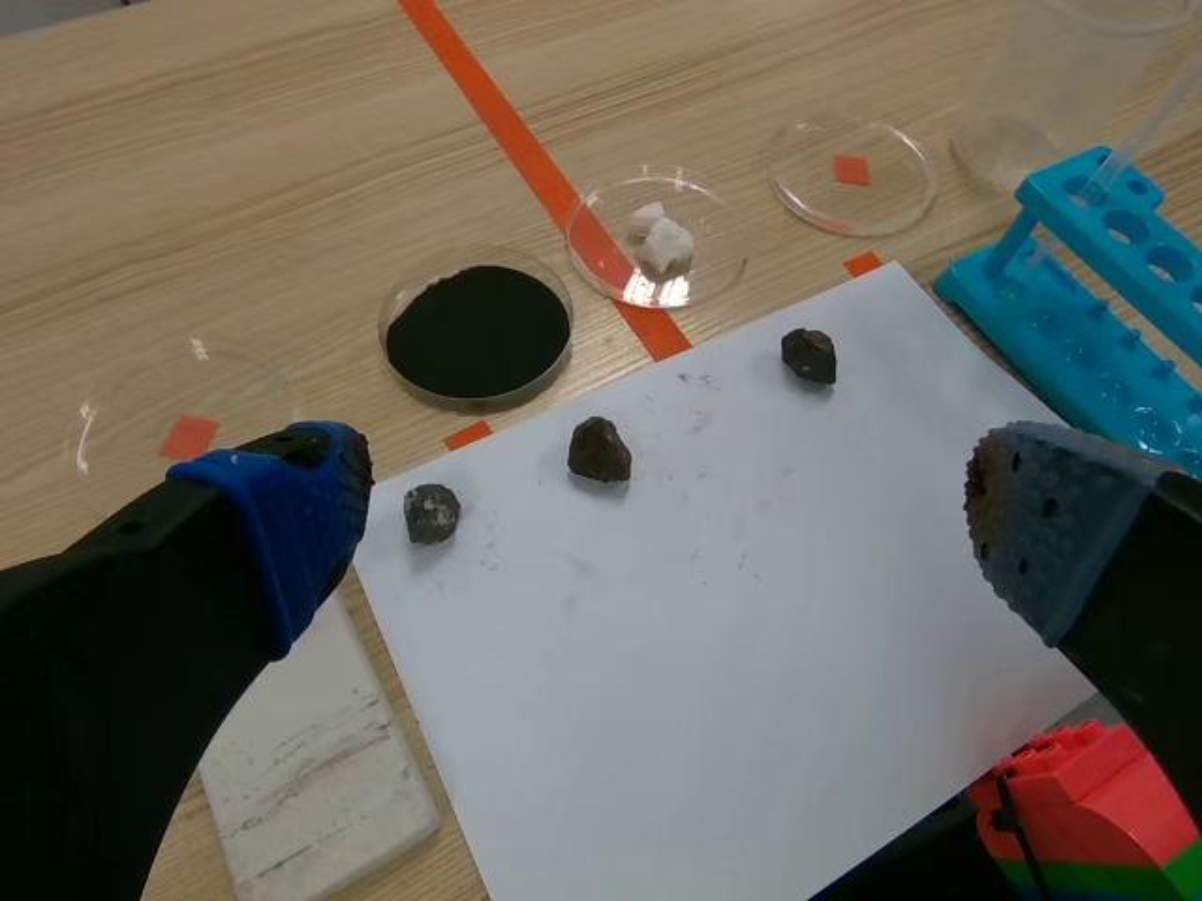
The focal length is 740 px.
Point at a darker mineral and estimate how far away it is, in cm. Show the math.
Position in the image: (598, 455)
Endpoints: (599, 417), (599, 479)
Span in pixels = 479 - 417 = 62 px
Actual span ≈ 2.5 cm
Distance = focal length · actual span / span in pixels = 740 · 2.5 / 62 = 29.8 cm
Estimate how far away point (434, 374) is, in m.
0.33
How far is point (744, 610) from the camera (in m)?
0.29
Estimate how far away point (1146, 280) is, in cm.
27.8
